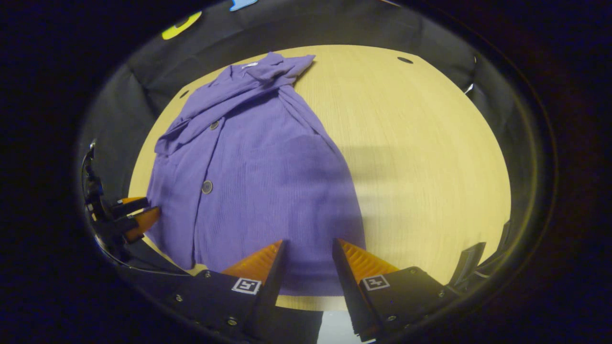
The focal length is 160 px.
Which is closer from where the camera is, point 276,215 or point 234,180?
point 276,215

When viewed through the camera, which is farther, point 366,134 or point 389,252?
point 366,134

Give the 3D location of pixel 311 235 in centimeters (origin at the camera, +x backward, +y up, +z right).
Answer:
(-14.4, -6.8, 0.4)

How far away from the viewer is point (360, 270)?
0.271 ft

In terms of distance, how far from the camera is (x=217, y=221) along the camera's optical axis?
0.535 ft

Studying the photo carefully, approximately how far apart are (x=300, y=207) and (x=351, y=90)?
23.8cm

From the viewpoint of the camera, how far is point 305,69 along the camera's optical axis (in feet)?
0.934

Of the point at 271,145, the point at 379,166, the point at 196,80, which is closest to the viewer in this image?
the point at 379,166

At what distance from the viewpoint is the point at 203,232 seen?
161 millimetres

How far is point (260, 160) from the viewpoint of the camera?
7.41 inches

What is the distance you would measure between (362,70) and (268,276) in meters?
0.418

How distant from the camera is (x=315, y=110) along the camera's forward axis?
218 millimetres

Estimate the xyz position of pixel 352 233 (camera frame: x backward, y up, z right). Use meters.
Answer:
(-0.142, -0.066, 0.046)

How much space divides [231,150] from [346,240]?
20.3cm

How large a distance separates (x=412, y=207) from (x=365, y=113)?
0.162 metres

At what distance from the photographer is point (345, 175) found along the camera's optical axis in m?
0.165

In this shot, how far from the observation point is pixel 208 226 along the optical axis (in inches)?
6.42
